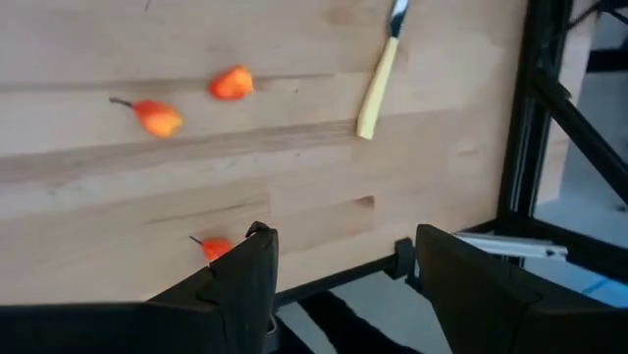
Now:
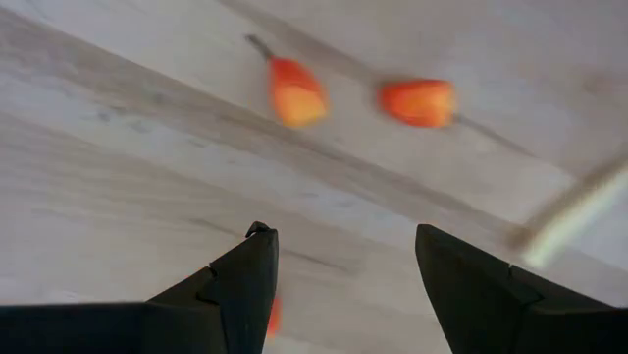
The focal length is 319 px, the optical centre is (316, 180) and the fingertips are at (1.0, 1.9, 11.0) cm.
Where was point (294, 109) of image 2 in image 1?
[163, 127]
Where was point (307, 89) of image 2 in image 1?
[163, 112]
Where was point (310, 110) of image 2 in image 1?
[172, 123]
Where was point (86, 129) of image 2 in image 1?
[45, 205]
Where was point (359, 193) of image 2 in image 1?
[237, 152]
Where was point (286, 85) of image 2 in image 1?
[149, 117]
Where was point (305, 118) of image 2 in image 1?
[173, 129]
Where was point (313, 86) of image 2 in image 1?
[166, 108]
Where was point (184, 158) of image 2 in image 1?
[119, 190]
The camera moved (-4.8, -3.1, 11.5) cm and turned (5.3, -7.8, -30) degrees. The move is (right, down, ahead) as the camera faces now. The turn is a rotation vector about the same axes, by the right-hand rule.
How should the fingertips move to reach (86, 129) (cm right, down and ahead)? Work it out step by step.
In image 1: (45, 205)
Lens distortion: small
Without the rotation = (45, 205) rotated by (-5.3, 7.8, 30) degrees = (126, 115)
Shift in x = 126 − 86 = 40 px
Pixels from centre = 126 − 316 = -190 px
Depth = (focal length × move right − pixels from centre × move ahead) ÷ shift = (319 × (-4.8) − (-190) × 11.5) ÷ 40 = (-1531.2 − (-2185)) ÷ 40 = 653.8 ÷ 40 = 16.3 cm
Right of the camera = (x − centre x) × depth ÷ focal length = (86 − 316) × 16.3 ÷ 319 = -11.8 cm
Down from the camera = (y − centre y) × depth ÷ focal length = (129 − 180) × 16.3 ÷ 319 = -2.6 cm
Offset = (right, down, depth) − fingertips = (-11.8, -2.6, 16.3) − (1.0, 1.9, 11.0) = (-12.8, -4.5, 5.3) cm
If I closed now, would that point be between the fingertips? no
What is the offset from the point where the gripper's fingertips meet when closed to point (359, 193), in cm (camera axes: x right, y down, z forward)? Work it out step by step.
In image 1: (237, 152)
Lens distortion: small
Without the rotation = (237, 152) rotated by (-5.3, 7.8, 30) degrees = (297, 157)
Shift in x = 297 − 359 = -62 px
Pixels from centre = 297 − 316 = -19 px
Depth = (focal length × move right − pixels from centre × move ahead) ÷ shift = (319 × (-4.8) − (-19) × 11.5) ÷ (-62) = (-1531.2 − (-218.5)) ÷ (-62) = -1312.7 ÷ (-62) = 21.2 cm
Right of the camera = (x − centre x) × depth ÷ focal length = (359 − 316) × 21.2 ÷ 319 = 2.9 cm
Down from the camera = (y − centre y) × depth ÷ focal length = (193 − 180) × 21.2 ÷ 319 = 0.9 cm
Offset = (right, down, depth) − fingertips = (2.9, 0.9, 21.2) − (1.0, 1.9, 11.0) = (1.9, -1.0, 10.2) cm
If I closed now, would that point be between the fingertips? no
